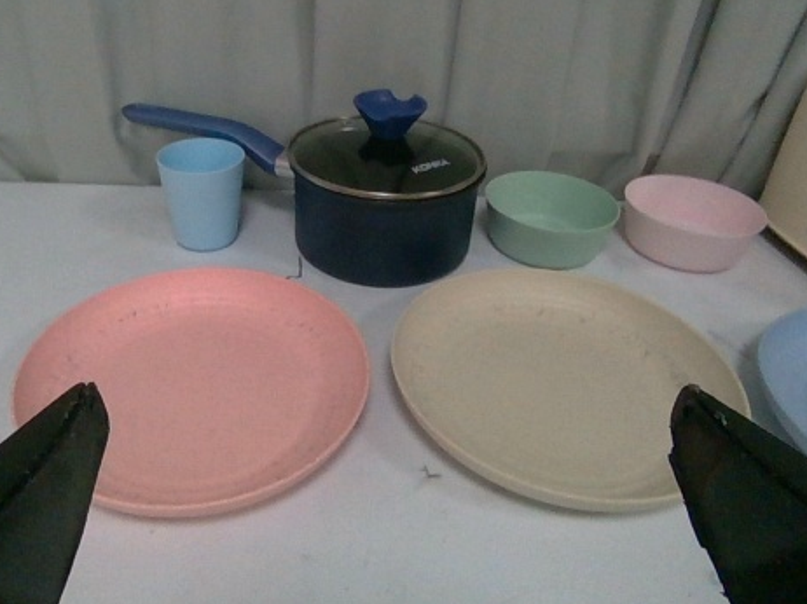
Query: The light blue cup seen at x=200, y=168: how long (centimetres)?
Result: About 10.2 cm
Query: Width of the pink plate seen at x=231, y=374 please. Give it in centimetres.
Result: About 21.8 cm
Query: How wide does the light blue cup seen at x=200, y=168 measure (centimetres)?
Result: About 6.4 cm
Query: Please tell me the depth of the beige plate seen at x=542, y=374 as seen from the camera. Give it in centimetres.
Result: About 48.0 cm
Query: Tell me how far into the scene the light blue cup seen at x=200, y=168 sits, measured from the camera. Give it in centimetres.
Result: About 63.6 cm
